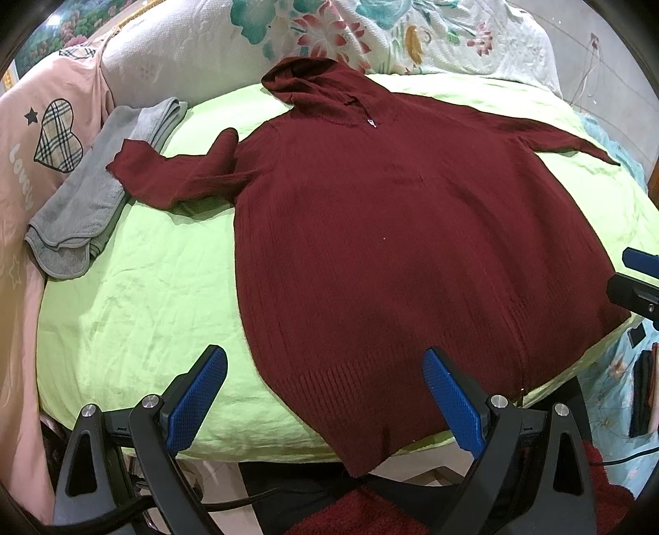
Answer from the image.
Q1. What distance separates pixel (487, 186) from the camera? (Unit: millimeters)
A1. 255 mm.

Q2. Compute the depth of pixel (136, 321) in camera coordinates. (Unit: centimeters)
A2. 23.1 cm.

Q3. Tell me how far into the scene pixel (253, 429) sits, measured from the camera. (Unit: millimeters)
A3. 178 mm.

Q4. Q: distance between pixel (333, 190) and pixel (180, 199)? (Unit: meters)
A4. 0.189 m.

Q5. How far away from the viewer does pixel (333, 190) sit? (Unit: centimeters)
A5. 27.4 cm.

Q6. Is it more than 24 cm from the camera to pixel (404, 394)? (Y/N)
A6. N.

